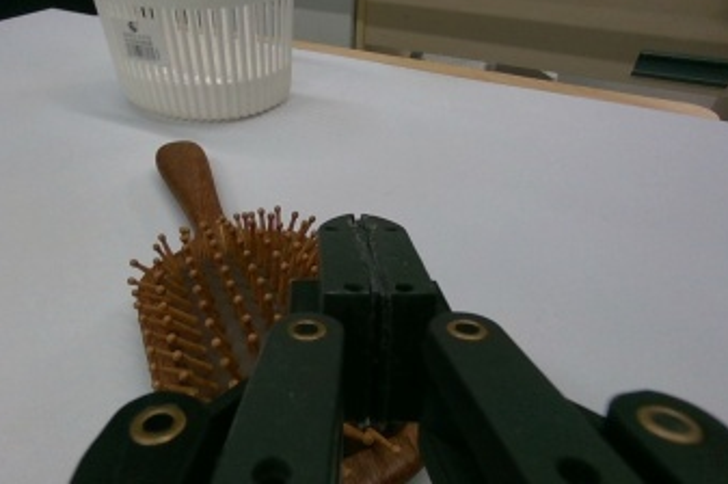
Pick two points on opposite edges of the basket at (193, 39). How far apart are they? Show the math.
True size ≈ 13.6 cm
Opposite edges: (109, 43), (292, 43)
Size in the image = 292 − 109 = 183 px
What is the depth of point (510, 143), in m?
0.333
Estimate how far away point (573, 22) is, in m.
1.249
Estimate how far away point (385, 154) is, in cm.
31.9
